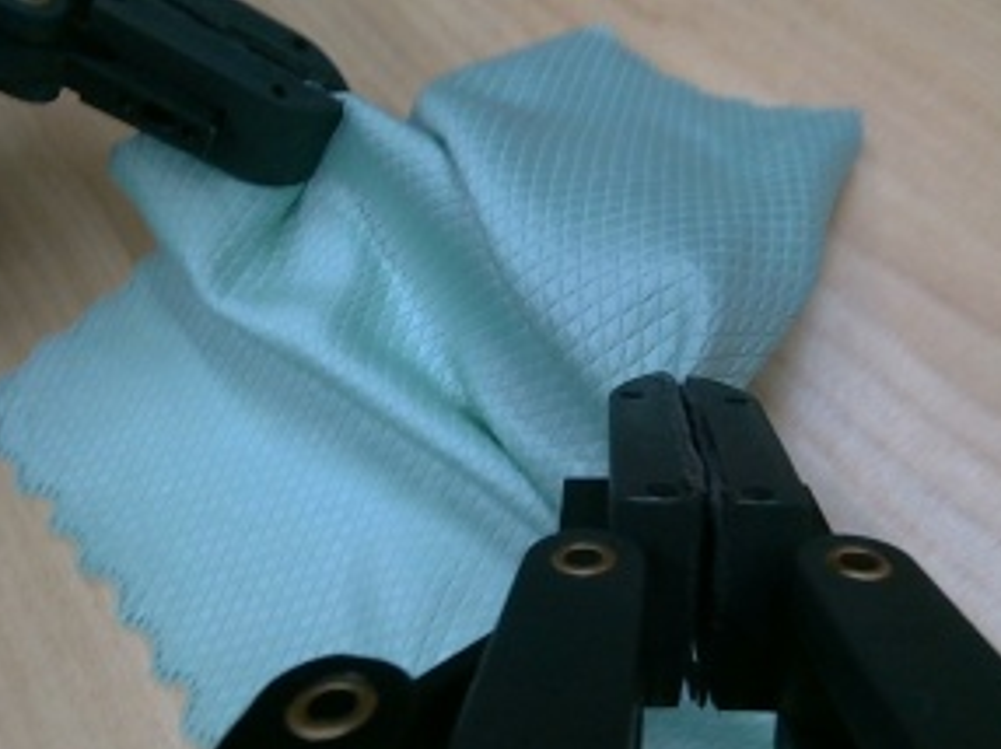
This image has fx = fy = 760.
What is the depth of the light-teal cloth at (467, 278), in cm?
16.2
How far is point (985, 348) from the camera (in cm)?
14.6
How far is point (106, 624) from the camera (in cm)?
14.5
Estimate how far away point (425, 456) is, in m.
0.15
